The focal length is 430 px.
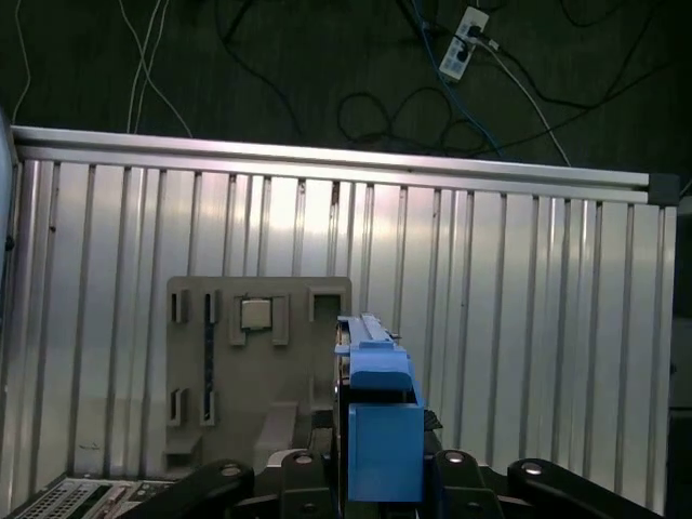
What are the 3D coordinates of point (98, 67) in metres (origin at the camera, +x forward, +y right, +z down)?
(1.329, -0.766, -0.617)

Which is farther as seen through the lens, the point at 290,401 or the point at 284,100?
the point at 284,100

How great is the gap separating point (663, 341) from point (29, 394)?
747 mm

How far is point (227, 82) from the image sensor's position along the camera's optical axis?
134.4cm

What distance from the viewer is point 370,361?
125 mm

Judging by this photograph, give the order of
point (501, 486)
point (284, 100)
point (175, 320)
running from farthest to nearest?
point (284, 100)
point (175, 320)
point (501, 486)

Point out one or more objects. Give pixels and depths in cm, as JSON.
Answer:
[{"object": "disk", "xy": [378, 427], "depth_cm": 11.7}]

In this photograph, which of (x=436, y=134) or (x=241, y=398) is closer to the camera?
(x=241, y=398)

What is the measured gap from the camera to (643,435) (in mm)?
513

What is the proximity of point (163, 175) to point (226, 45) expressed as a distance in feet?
3.427

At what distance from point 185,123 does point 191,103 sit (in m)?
0.068

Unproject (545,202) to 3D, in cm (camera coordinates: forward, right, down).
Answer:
(51.4, 24.3, -7.4)

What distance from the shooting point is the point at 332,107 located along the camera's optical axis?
4.456 ft

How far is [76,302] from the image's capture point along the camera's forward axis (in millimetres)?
483

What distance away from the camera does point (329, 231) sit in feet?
1.645

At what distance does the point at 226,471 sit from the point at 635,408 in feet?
1.879

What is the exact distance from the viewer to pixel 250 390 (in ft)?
1.584

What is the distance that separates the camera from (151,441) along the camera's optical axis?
0.484 m
